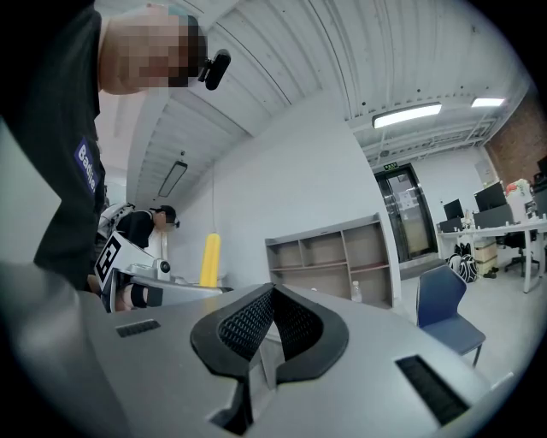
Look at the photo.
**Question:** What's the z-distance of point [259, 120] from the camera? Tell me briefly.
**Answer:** Looks like 143.1 cm.

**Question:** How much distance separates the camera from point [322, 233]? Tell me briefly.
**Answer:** 84.5 cm.

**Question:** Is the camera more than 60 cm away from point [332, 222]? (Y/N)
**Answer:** Y.

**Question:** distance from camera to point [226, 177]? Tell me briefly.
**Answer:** That's 174.9 cm.

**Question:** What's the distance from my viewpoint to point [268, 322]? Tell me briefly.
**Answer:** 9.3 cm from the camera.

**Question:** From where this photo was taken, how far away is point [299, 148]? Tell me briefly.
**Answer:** Depth: 115.2 cm.

